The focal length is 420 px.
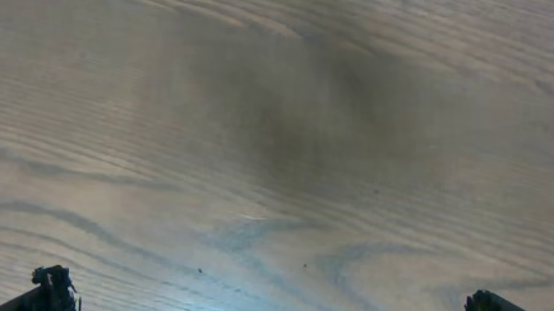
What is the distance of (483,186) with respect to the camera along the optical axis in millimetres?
395

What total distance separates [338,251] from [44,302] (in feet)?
1.04

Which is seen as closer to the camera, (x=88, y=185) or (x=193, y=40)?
(x=88, y=185)

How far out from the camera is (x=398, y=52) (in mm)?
429

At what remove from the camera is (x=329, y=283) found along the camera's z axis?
37.3 centimetres

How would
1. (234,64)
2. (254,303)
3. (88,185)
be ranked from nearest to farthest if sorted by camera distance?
(254,303) → (88,185) → (234,64)

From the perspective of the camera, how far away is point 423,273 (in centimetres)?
37.6

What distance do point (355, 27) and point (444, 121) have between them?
133mm

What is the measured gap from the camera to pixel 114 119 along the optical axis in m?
0.41

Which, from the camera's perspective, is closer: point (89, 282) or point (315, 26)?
point (89, 282)

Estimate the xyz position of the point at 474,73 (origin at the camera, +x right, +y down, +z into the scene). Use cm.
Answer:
(19.9, -8.3, 42.4)

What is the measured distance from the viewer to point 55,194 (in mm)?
393

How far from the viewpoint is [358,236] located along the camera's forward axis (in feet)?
1.26

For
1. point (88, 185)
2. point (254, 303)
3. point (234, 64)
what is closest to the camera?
point (254, 303)

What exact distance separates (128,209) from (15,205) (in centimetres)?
11.0

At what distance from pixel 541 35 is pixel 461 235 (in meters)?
0.23

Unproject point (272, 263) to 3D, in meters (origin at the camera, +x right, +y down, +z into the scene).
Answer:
(-0.004, 0.099, 0.378)

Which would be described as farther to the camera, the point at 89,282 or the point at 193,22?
the point at 193,22

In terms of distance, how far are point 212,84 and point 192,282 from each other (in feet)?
0.63

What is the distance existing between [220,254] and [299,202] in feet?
0.29

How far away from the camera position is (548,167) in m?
0.40

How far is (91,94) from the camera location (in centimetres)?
41.8

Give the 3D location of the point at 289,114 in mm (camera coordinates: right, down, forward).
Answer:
(12, -41, 413)
